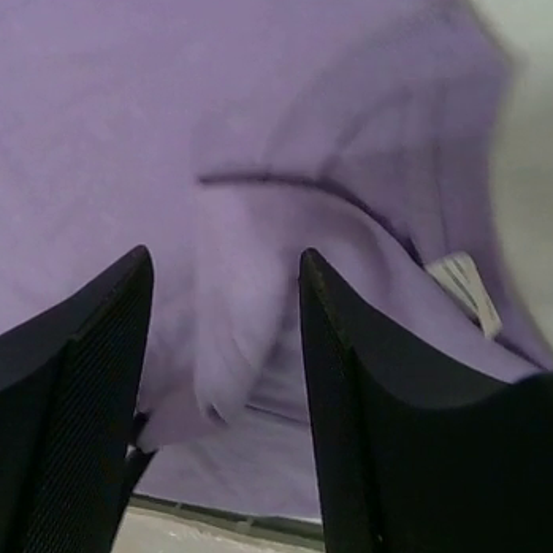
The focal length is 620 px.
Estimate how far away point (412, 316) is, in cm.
21.9
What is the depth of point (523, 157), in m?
0.176
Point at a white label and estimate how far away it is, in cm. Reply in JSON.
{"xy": [465, 290], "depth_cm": 21.0}
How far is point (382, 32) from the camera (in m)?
0.175
